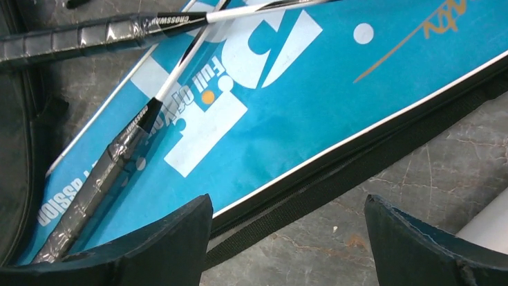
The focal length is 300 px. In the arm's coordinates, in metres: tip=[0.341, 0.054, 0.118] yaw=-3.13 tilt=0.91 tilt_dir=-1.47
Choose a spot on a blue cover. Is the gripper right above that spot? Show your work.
Blue cover: pixel (277, 95)
Spot straight below the gripper: (304, 189)
Offset right in the image ≈ -0.021 m
Offset up in the image ≈ 0.077 m
Image right, in the arm's axes = (cos(yaw), sin(yaw)) = (cos(-3.13), sin(-3.13)) = (-1.000, -0.012)
Image up, in the arm's axes = (-sin(yaw), cos(yaw)) = (0.012, -1.000)
Move = offset right * image right + offset up * image up = -0.021 * (-1.000, -0.012) + 0.077 * (0.012, -1.000) = (0.022, -0.077) m
Goal = tip + move = (0.341, 0.054) + (0.022, -0.077) = (0.363, -0.023) m
Length of the move = sqrt(0.022^2 + (-0.077)^2) = 0.080 m
Lined up (within 0.02 m)? 0.080 >= 0.02, so no
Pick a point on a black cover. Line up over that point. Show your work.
Black cover: pixel (25, 127)
Spot straight below the gripper: (304, 189)
Offset right in the image ≈ -0.244 m
Offset up in the image ≈ 0.054 m
Image right, in the arm's axes = (cos(yaw), sin(yaw)) = (cos(-3.13), sin(-3.13)) = (-1.000, -0.012)
Image up, in the arm's axes = (-sin(yaw), cos(yaw)) = (0.012, -1.000)
Move = offset right * image right + offset up * image up = -0.244 * (-1.000, -0.012) + 0.054 * (0.012, -1.000) = (0.245, -0.051) m
Goal = tip + move = (0.341, 0.054) + (0.245, -0.051) = (0.586, 0.003) m
Length of the move = sqrt(0.245^2 + (-0.051)^2) = 0.250 m
Lined up before the move (within 0.02 m)? 0.250 >= 0.02, so no
